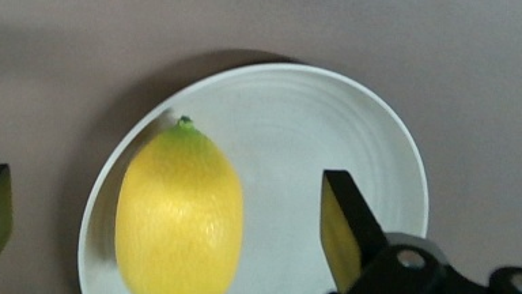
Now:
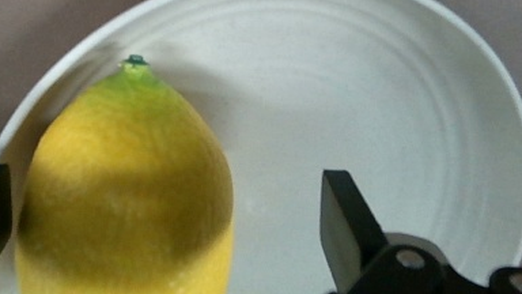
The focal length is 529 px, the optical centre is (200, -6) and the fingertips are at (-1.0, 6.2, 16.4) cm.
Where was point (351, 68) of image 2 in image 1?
[312, 124]
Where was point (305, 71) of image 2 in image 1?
[283, 126]
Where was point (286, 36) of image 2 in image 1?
[272, 103]
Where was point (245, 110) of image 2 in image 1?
[245, 155]
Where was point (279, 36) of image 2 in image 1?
[267, 103]
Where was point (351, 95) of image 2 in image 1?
[312, 142]
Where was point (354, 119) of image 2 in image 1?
[314, 158]
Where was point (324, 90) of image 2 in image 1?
[295, 138]
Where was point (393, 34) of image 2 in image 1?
[338, 103]
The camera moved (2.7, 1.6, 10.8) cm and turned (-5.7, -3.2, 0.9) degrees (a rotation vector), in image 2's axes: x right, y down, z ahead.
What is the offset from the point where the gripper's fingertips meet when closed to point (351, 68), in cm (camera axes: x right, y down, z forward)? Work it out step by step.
Same point in image 1: (312, 124)
Lens distortion: small
Without the rotation = (312, 124) rotated by (5.7, 3.2, -0.9) degrees = (342, 69)
Disparity in x = 342 − 351 = -9 px, too small to triangulate
Estimated depth ≈ 18.8 cm
Right of the camera = (x − centre x) × depth ÷ focal length = (351 − 200) × 18.8 ÷ 529 = 5.4 cm
Down from the camera = (y − centre y) × depth ÷ focal length = (68 − (-6)) × 18.8 ÷ 529 = 2.6 cm
Offset = (right, down, depth) − fingertips = (5.4, 2.6, 18.8) − (-1.0, 6.2, 16.4) = (6.4, -3.6, 2.4) cm
Between the fingers? no
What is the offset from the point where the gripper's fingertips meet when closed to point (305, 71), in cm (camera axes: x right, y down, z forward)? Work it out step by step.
Same point in image 1: (283, 126)
Lens distortion: small
Without the rotation = (283, 126) rotated by (5.7, 3.2, -0.9) degrees = (313, 71)
Disparity in x = 313 − 305 = 8 px, too small to triangulate
Estimated depth ≈ 18.7 cm
Right of the camera = (x − centre x) × depth ÷ focal length = (305 − 200) × 18.7 ÷ 529 = 3.7 cm
Down from the camera = (y − centre y) × depth ÷ focal length = (71 − (-6)) × 18.7 ÷ 529 = 2.7 cm
Offset = (right, down, depth) − fingertips = (3.7, 2.7, 18.7) − (-1.0, 6.2, 16.4) = (4.7, -3.5, 2.3) cm
Between the fingers? no
